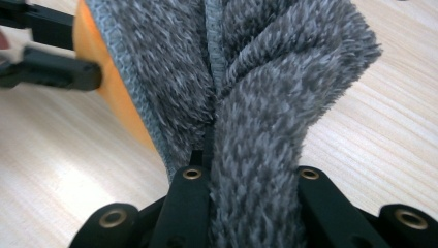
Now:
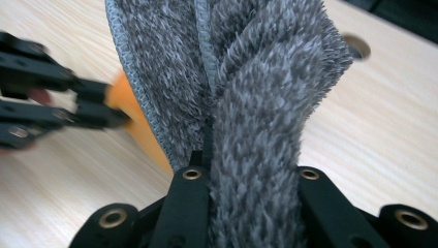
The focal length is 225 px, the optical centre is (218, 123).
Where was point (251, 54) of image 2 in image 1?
moved
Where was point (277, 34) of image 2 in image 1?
moved
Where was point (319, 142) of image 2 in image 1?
[350, 105]
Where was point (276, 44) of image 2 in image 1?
moved
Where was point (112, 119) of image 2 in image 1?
[80, 73]
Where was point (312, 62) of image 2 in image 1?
moved
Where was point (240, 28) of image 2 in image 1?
moved
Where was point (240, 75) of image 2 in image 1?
moved
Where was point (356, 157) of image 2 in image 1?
[396, 123]
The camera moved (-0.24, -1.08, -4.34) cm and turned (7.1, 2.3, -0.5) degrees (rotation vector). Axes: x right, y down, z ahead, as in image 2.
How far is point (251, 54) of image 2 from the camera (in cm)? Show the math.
Same point in image 1: it moved, so can't triangulate
Depth by eye ≈ 8.1 cm
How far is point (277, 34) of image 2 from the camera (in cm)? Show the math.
Same point in image 1: it moved, so can't triangulate
Depth by eye ≈ 7.8 cm
